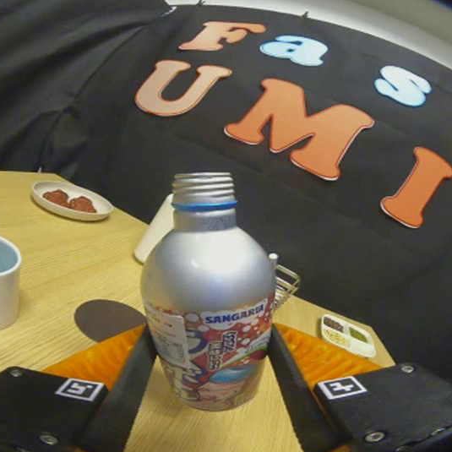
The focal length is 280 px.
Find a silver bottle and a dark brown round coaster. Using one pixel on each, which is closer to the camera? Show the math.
Silver bottle: pixel (209, 267), depth: about 10.5 cm
Dark brown round coaster: pixel (107, 318), depth: about 31.3 cm
Comparison: 10.5 < 31.3
Answer: silver bottle
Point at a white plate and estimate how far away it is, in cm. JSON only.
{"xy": [44, 187], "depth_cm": 58.7}
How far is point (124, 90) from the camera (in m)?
0.818
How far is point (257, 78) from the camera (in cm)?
71.5
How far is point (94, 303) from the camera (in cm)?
32.8
